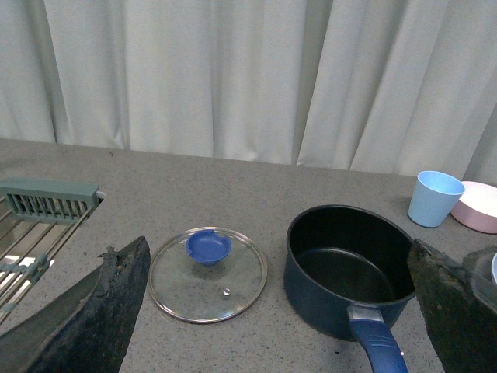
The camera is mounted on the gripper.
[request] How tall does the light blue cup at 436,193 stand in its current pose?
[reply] Approx. 0.080m
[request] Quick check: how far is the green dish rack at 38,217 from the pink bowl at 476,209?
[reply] Approx. 0.830m
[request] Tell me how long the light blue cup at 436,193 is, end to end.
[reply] Approx. 0.104m
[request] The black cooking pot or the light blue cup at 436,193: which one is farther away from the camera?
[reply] The light blue cup
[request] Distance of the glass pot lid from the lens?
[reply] Approx. 0.413m
